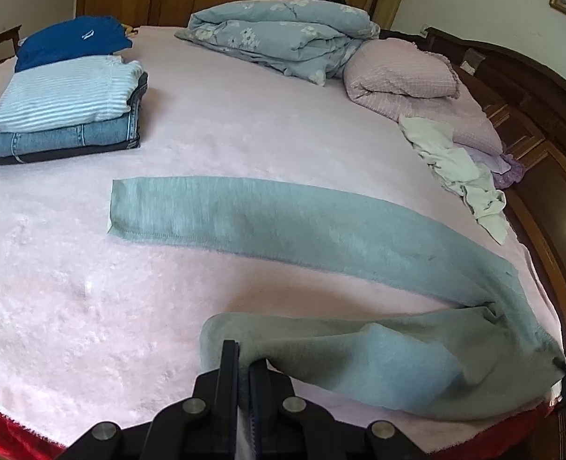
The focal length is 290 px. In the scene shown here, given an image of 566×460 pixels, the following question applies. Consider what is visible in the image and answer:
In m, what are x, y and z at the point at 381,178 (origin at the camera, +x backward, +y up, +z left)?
(-0.527, 0.101, -0.191)

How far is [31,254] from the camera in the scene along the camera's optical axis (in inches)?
8.36

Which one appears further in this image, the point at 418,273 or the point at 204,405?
the point at 418,273

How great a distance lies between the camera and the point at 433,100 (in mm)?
827

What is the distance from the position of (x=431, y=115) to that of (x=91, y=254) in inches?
38.83

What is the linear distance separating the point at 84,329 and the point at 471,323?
45.9 centimetres

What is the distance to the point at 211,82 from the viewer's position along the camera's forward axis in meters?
0.62

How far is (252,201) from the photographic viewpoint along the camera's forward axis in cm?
35.4

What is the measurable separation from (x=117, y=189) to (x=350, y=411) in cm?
34.9

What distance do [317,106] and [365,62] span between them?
34.5 cm

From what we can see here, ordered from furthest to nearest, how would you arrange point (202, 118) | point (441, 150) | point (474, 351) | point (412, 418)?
point (441, 150), point (202, 118), point (474, 351), point (412, 418)

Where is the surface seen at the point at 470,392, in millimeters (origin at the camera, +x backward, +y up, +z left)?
(-249, -176, -235)

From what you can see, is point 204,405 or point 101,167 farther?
point 101,167

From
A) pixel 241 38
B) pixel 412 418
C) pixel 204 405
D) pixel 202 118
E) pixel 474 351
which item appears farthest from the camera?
pixel 241 38

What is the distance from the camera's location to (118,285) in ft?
0.76

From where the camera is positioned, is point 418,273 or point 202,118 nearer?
point 418,273

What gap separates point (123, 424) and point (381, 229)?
0.39 meters

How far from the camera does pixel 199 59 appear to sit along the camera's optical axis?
29.44 inches

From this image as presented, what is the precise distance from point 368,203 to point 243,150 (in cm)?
20.7

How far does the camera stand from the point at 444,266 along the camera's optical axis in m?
0.40

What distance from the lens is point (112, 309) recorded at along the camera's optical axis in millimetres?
214

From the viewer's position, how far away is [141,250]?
26.4cm

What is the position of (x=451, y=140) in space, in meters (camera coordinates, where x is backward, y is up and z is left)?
(-0.798, 0.311, -0.559)
